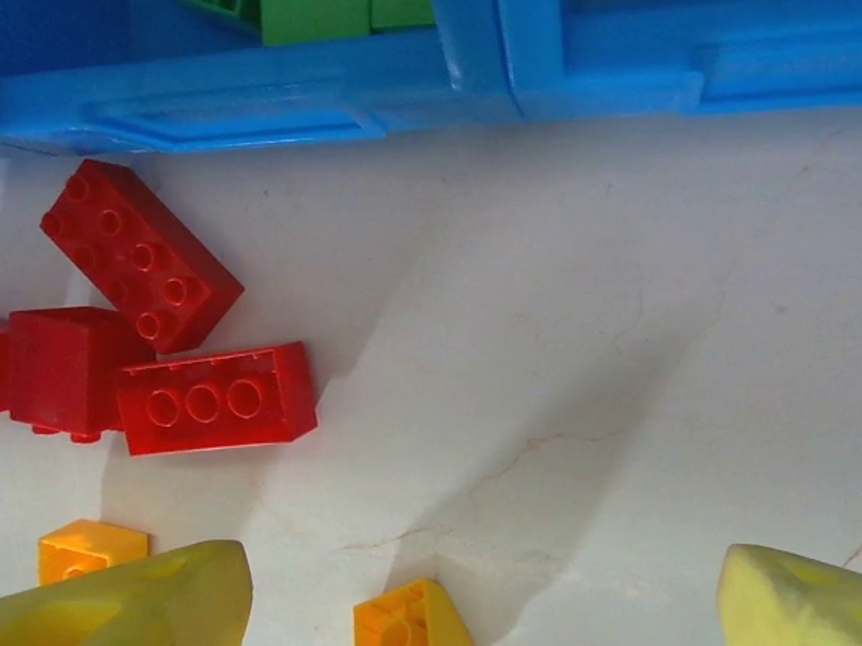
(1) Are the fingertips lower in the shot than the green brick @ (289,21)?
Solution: Yes
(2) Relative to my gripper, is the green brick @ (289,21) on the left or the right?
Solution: Left
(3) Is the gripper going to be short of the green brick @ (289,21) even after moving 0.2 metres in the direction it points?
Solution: No
